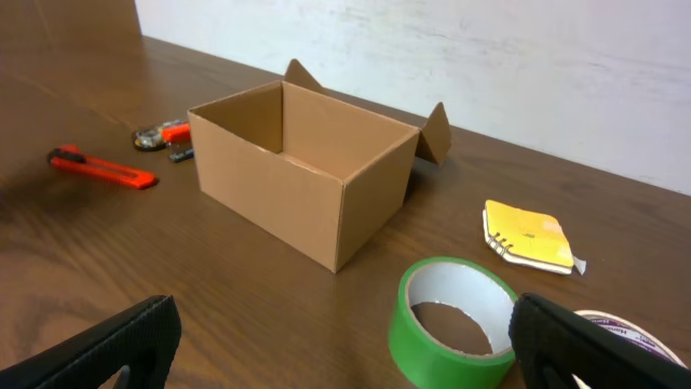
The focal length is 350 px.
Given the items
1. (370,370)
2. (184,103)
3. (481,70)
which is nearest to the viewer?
(370,370)

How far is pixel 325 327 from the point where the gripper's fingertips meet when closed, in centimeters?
19.2

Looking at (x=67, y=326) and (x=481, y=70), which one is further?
(x=481, y=70)

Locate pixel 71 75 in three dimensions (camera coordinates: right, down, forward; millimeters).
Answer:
(-506, -220, 648)

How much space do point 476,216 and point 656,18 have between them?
0.325m

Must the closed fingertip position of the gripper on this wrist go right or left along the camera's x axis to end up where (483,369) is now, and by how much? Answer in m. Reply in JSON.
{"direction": "right", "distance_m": 0.085}

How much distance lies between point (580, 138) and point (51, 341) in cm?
64.9

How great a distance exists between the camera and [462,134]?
0.583m

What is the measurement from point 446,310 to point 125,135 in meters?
0.471

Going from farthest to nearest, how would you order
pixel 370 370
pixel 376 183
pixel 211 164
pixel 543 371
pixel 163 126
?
pixel 163 126
pixel 211 164
pixel 376 183
pixel 370 370
pixel 543 371

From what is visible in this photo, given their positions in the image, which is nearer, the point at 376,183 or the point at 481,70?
the point at 376,183

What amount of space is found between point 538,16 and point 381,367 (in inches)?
19.47

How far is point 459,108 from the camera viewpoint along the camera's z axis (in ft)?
1.936

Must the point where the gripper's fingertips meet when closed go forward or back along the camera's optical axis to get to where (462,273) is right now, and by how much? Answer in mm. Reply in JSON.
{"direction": "forward", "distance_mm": 181}

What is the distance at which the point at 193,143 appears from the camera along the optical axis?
35.8 cm

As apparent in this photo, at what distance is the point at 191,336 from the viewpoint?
0.256 m

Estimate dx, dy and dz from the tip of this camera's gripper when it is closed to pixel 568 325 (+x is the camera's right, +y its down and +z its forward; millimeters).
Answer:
(47, -7, -23)

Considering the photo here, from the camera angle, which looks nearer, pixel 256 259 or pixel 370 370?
pixel 370 370

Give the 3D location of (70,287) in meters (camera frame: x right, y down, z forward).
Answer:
(-0.220, 0.077, 0.281)

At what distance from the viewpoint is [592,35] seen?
0.455 meters

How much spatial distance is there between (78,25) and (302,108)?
2.486ft

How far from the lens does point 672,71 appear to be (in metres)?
0.433

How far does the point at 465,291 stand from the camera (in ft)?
0.930

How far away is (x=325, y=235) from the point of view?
0.298m

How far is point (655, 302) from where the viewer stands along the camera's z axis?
32.3 centimetres

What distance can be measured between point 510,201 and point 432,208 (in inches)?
4.27

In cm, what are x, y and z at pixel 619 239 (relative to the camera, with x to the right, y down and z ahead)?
(31.4, 5.3, 39.4)
